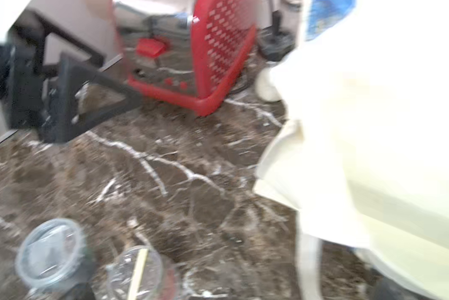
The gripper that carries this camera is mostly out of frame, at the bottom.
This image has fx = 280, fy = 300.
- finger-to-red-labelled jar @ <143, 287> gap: 233 millimetres
